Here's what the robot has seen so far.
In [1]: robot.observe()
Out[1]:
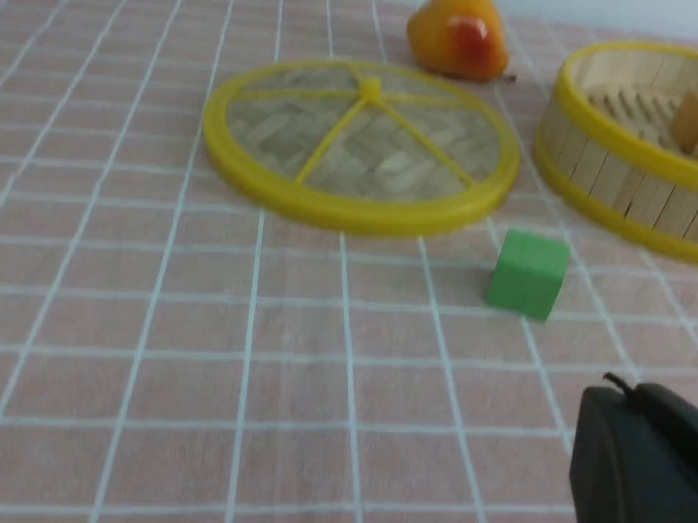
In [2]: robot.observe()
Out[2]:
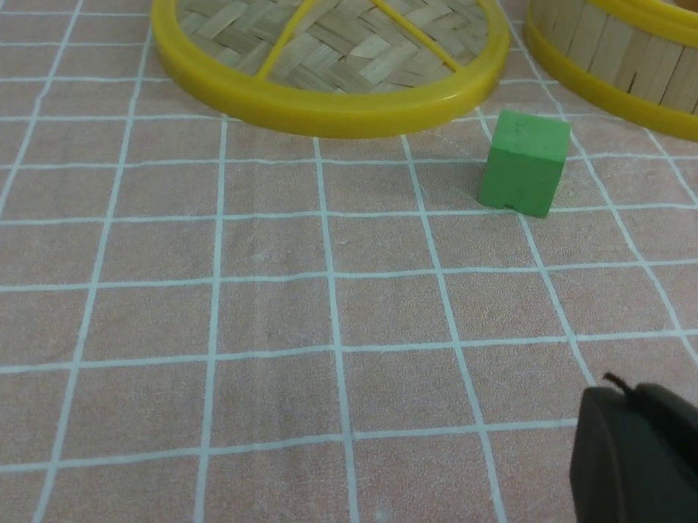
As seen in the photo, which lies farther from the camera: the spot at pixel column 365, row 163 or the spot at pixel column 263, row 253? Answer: the spot at pixel column 365, row 163
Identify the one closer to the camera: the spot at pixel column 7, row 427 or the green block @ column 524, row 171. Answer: the spot at pixel column 7, row 427
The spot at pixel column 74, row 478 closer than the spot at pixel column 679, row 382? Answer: yes
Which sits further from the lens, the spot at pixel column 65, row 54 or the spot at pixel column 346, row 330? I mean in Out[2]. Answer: the spot at pixel column 65, row 54
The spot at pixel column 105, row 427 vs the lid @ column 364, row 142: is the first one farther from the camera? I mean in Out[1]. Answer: no
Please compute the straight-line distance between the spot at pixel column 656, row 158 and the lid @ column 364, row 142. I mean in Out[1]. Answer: 17.7 centimeters
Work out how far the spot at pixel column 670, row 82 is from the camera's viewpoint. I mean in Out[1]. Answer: 55.4 centimeters
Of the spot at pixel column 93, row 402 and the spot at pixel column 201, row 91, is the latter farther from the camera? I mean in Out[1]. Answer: yes
